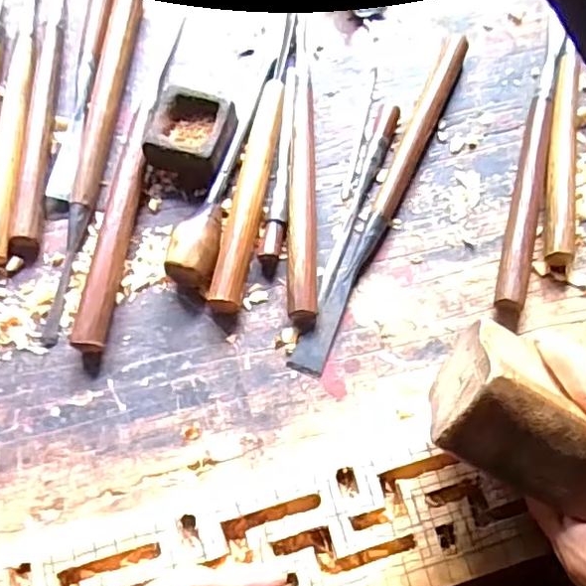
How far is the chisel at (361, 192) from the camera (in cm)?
38.6
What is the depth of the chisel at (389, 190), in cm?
38.9
